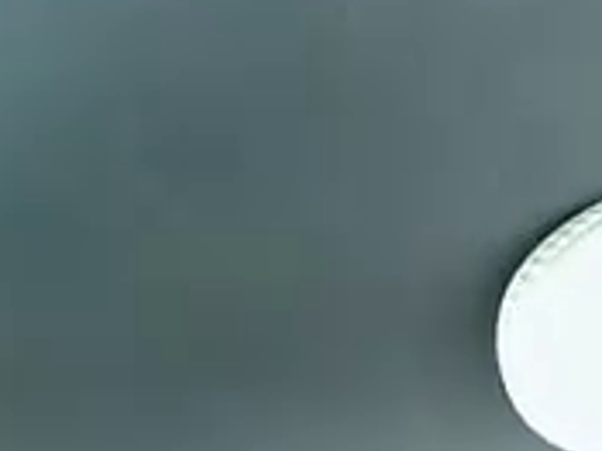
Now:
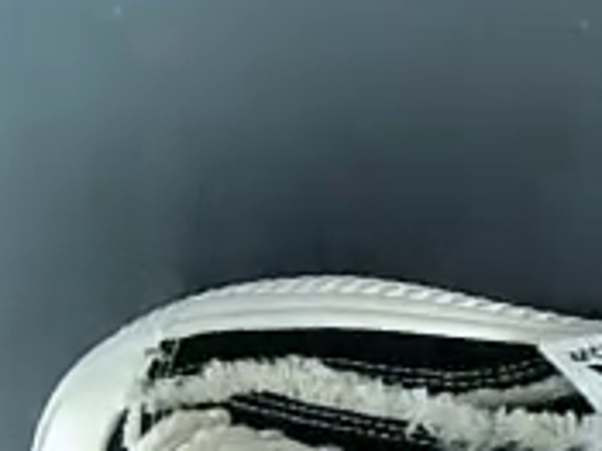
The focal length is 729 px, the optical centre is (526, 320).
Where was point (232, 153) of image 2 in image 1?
[576, 85]
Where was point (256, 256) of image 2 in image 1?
out of view
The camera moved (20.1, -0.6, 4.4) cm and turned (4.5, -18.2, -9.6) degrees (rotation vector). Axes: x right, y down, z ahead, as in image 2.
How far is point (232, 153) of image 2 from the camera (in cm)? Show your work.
Same point in image 1: (576, 85)
Lens distortion: too large to triangulate
Depth ≈ 20.2 cm
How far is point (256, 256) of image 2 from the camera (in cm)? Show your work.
Same point in image 1: out of view, so can't triangulate
Depth ≈ 20.3 cm
